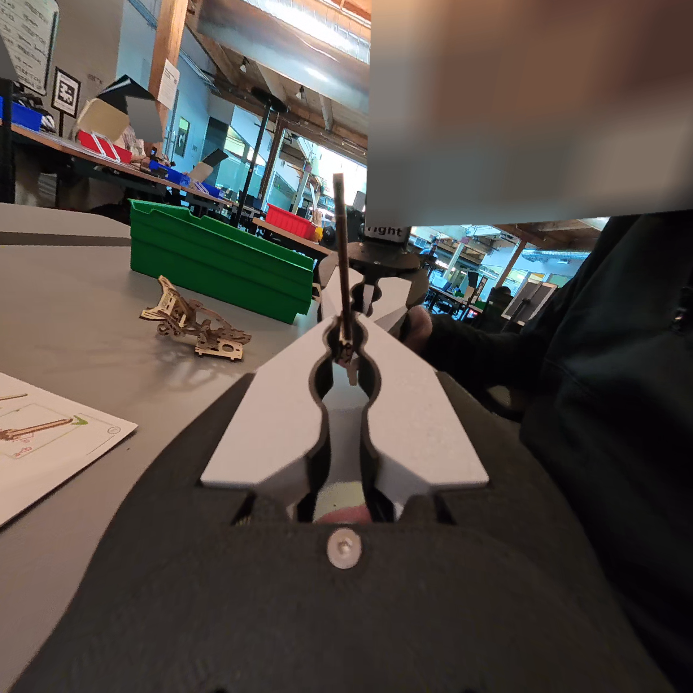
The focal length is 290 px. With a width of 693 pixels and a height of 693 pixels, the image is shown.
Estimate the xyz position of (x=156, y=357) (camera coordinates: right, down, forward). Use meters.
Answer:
(-0.183, 0.010, 0.280)

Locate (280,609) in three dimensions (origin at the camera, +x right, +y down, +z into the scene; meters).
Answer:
(-0.010, 0.039, 0.043)

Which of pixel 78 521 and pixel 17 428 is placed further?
pixel 17 428

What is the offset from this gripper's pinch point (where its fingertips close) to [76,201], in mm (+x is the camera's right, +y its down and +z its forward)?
(-2150, -1142, 2166)

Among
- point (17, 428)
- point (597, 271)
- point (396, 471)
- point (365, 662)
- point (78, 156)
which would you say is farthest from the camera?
point (78, 156)

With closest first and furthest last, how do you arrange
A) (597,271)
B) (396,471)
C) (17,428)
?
(396,471), (17,428), (597,271)

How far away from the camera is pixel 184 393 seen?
0.249m

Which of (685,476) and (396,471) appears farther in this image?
(685,476)

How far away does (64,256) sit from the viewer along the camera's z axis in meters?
0.405

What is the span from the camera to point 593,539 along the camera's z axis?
17.7cm

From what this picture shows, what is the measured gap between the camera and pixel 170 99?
359.6 cm

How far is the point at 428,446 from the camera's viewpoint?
71 mm

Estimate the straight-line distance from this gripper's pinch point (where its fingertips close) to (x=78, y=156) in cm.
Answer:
243.4

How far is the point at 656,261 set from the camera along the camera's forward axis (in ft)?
0.747

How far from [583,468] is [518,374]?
149mm

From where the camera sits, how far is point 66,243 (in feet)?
1.491

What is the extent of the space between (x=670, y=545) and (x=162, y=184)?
310.2 centimetres

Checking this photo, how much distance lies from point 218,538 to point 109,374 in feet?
0.821

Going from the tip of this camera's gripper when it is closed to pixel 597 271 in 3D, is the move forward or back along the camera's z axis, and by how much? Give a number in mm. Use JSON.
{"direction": "forward", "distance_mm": 126}

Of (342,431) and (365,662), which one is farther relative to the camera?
(342,431)

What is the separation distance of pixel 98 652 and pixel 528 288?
2.324 meters

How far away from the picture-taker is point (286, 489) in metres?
0.067

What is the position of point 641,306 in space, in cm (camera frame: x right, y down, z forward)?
(22.5, -3.1, 22.2)

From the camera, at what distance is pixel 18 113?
1688mm

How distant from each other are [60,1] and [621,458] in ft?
27.181

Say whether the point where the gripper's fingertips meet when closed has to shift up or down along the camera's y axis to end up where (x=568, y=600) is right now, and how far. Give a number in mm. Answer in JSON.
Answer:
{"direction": "down", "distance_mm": 56}

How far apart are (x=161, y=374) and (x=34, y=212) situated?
54.7cm
